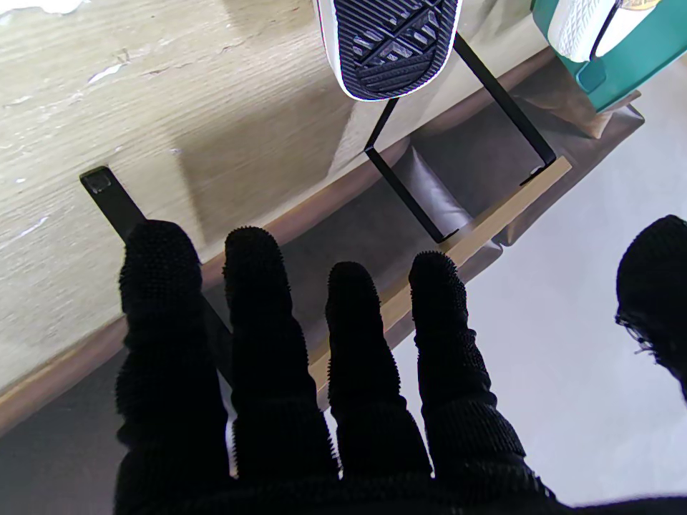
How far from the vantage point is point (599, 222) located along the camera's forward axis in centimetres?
59.8

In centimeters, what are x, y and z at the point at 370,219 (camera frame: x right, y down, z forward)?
(3.7, -5.2, 52.9)

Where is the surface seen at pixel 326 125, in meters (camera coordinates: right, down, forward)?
(-0.015, -0.119, 0.351)

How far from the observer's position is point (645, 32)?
329mm

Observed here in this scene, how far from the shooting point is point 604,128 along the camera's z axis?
66.4cm

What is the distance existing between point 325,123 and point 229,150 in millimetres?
102

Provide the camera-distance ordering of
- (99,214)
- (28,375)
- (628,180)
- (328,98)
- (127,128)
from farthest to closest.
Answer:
(628,180)
(28,375)
(328,98)
(99,214)
(127,128)

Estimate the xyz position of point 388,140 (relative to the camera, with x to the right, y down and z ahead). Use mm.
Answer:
(59, -153, 509)

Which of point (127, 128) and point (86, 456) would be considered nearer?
point (127, 128)

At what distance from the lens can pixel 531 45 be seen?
0.59 m

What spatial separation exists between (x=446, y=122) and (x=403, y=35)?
44.5cm

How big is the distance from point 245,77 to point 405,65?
92mm

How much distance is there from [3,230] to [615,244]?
0.71m

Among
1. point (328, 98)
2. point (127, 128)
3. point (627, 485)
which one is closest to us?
point (127, 128)

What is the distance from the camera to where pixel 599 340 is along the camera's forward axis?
20.86 inches

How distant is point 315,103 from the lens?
0.30 meters

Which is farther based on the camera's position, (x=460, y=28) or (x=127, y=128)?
(x=460, y=28)

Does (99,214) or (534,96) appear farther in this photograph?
(534,96)

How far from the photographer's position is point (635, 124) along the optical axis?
0.68 meters

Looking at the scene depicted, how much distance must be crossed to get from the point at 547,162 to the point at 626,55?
0.507ft

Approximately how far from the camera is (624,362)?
1.718 ft

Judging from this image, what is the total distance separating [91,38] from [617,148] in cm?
76.8

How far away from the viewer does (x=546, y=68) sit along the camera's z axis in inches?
26.16
